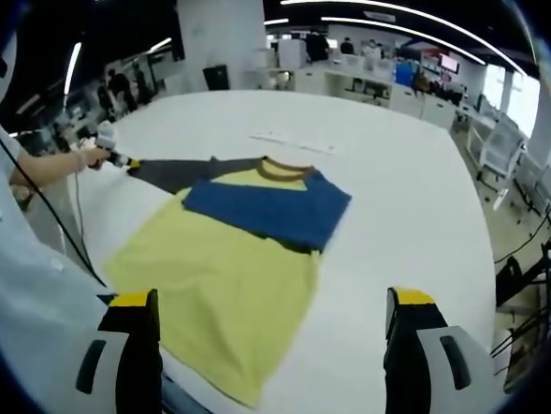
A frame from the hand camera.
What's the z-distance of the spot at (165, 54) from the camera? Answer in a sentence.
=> It's 3.35 meters away.
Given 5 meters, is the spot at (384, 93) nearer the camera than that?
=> yes
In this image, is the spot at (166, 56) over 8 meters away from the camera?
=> no
